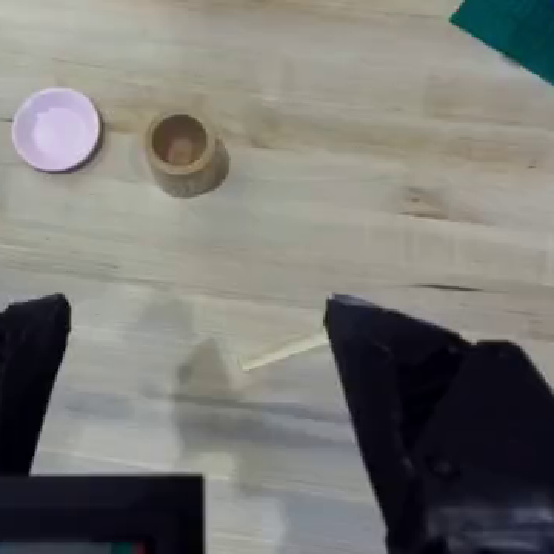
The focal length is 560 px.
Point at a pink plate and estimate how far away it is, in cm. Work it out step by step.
Location: (57, 126)
Edges: (11, 130), (102, 130)
Apparent span = 102 - 11 = 91 px
True span ≈ 8.2 cm
Distance from the camera = focal length * true span / apparent span = 560 * 8.2 / 91 = 50.5 cm
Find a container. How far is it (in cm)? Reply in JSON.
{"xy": [183, 151], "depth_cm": 47.7}
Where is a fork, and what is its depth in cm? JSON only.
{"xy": [282, 354], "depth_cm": 46.2}
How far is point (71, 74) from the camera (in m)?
0.521
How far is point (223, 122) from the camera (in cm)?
50.4
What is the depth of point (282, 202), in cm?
48.8
